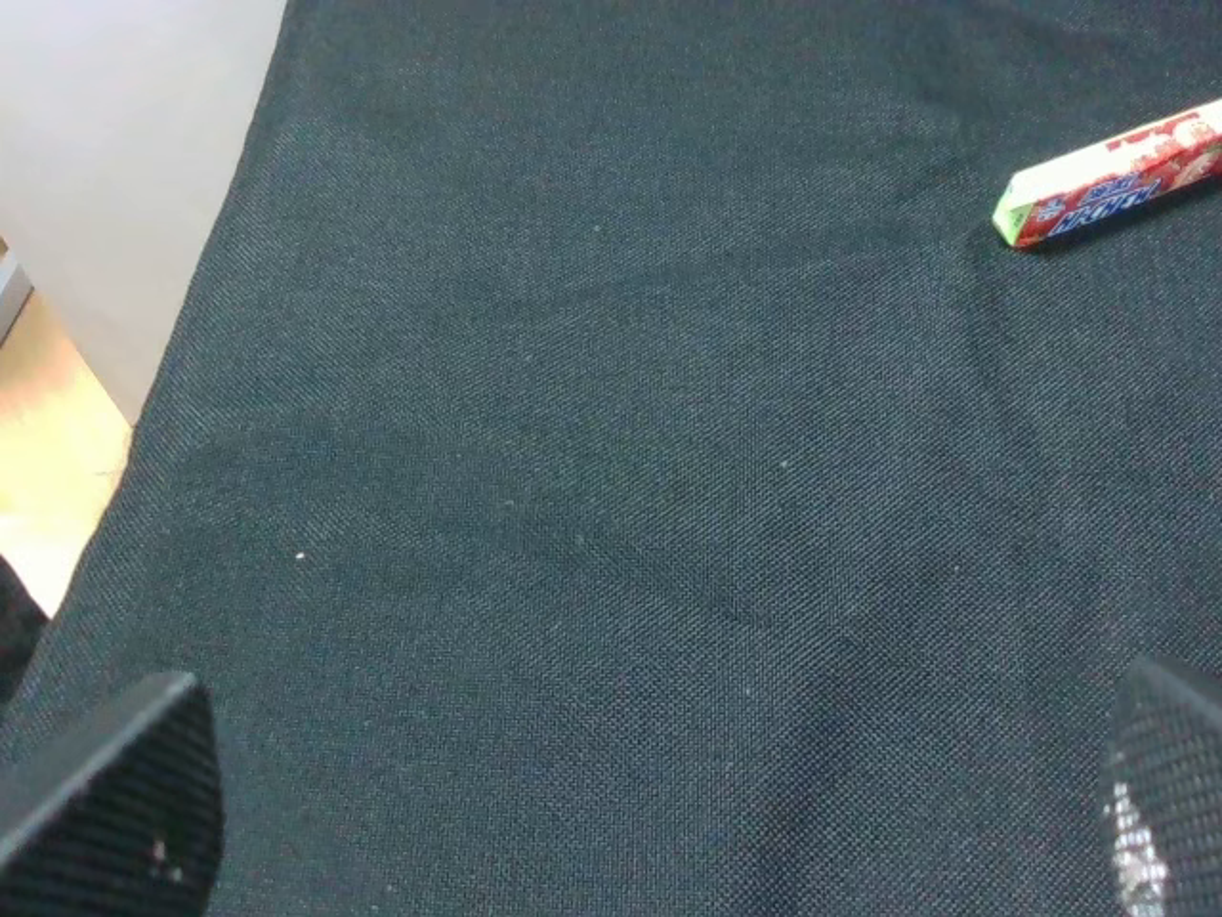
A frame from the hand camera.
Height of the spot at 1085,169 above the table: 2.9 cm.
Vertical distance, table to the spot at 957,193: 0.0 cm.
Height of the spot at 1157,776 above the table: 25.5 cm.
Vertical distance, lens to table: 35.8 cm.
